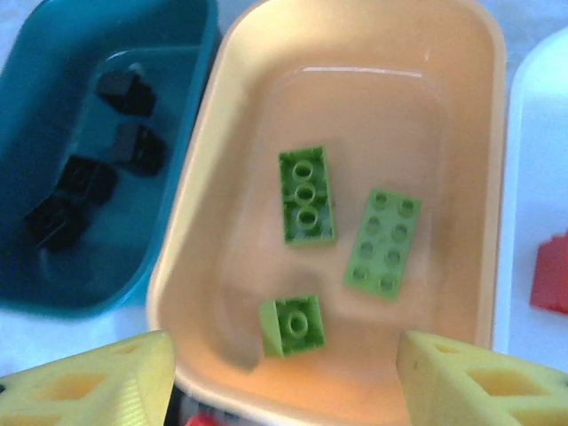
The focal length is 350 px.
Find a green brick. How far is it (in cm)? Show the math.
Position in the image: (383, 241)
Edge pixels: (369, 292), (398, 194)
Size in pixels = √((398 - 369)² + (292 - 194)²) = 102 px
Real size ≈ 6.2 cm
Distance = focal length · real size / size in pixels = 350 · 6.2 / 102 = 21.3 cm
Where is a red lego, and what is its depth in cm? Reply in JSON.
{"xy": [548, 295], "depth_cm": 18.3}
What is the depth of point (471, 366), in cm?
7.0
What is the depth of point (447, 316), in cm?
18.6
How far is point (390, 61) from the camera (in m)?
0.25
